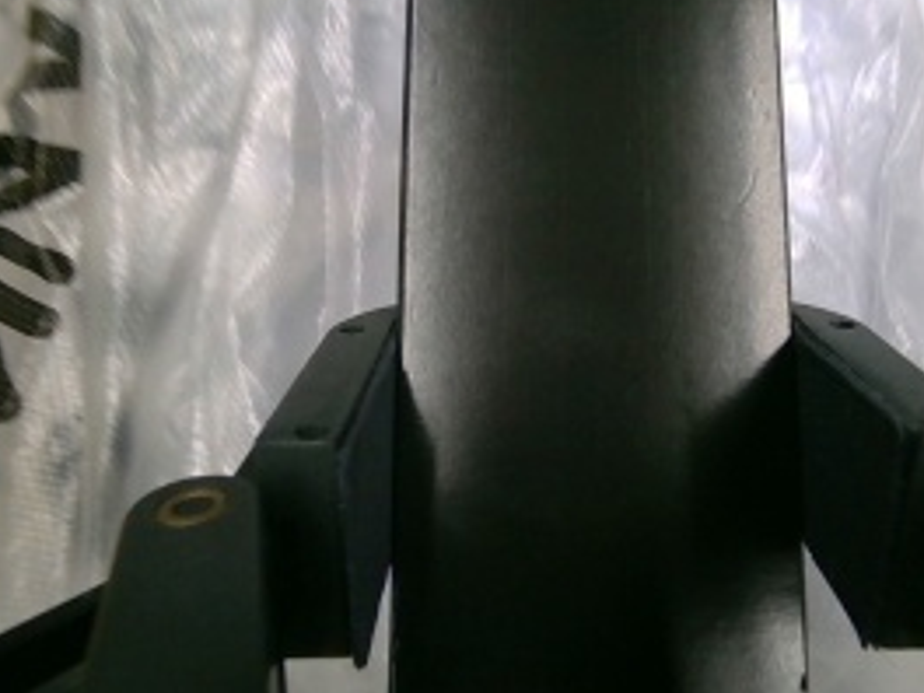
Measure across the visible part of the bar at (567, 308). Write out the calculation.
True span ≈ 4.5 cm
Edges: (404, 308), (789, 308)
Apparent span = 789 - 404 = 385 px
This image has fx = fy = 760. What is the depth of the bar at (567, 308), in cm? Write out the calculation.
Distance = focal length * true span / apparent span = 760 * 4.5 / 385 = 8.9 cm
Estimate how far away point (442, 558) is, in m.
0.08
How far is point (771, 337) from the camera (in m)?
0.09
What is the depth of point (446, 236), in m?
0.09
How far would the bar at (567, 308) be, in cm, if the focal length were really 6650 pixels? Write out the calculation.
Distance = focal length * true span / apparent span = 6650 * 4.5 / 385 = 77.7 cm
